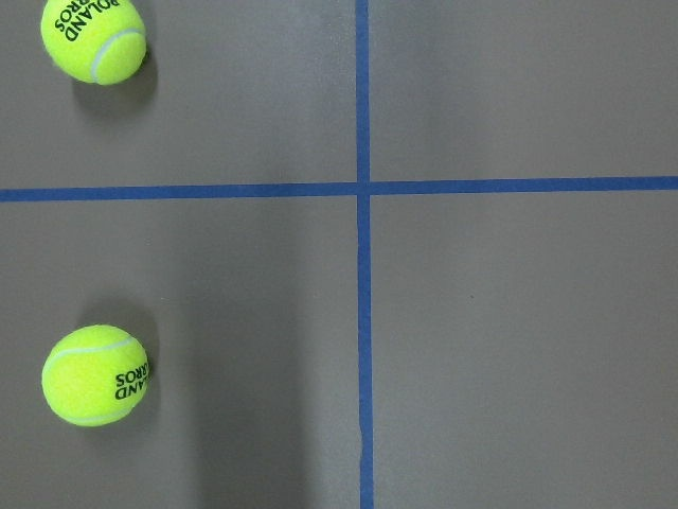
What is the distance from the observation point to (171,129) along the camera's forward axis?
0.386 m

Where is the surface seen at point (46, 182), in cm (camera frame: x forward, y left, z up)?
(38.9, 23.4, 5.6)

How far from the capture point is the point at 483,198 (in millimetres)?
375

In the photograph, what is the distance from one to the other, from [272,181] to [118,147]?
127mm

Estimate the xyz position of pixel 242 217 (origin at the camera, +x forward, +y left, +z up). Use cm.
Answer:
(38.2, 7.6, 2.7)

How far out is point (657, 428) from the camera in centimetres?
36.5

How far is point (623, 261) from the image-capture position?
1.214 feet

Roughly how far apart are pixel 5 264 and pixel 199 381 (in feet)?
0.596

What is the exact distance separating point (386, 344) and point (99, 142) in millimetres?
277

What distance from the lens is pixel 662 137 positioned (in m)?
0.372

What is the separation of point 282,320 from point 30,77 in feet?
0.927

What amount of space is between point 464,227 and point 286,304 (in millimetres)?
149

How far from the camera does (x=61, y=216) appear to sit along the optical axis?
0.388 metres

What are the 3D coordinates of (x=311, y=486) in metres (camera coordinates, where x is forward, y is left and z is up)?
(0.373, 0.021, -0.178)

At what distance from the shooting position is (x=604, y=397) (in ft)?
1.205

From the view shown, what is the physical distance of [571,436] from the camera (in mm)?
367

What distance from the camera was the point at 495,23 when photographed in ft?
1.245

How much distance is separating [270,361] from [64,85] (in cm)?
27.5
